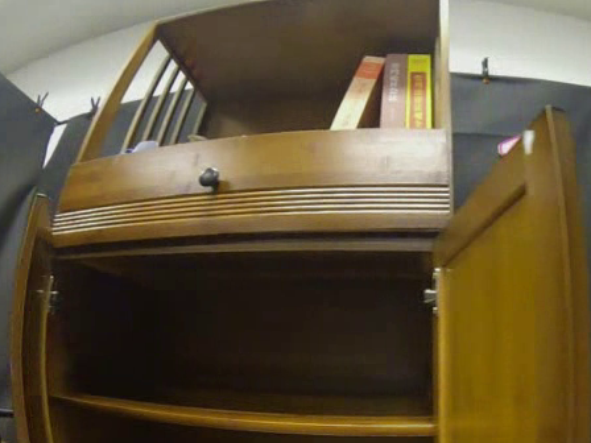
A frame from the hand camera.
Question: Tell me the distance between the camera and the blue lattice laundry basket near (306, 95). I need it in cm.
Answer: blue lattice laundry basket not visible

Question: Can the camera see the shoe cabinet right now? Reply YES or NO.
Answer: YES

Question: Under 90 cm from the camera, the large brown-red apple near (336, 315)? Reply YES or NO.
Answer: not in the image

